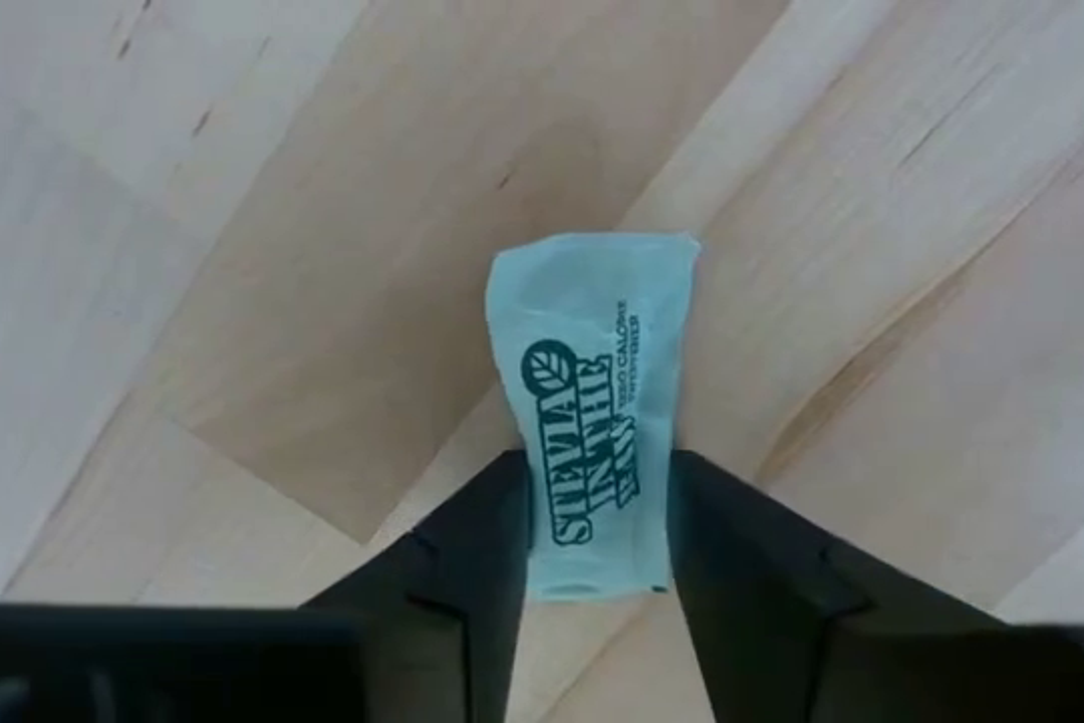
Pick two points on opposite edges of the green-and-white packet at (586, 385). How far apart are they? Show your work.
Real size ≈ 5.5 cm
Edge pixels: (576, 598), (594, 234)
Apparent size = √((594 − 576)² + (598 − 234)²) = 364 px
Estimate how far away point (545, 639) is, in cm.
10.6
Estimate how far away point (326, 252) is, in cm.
9.0
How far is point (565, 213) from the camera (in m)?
0.088
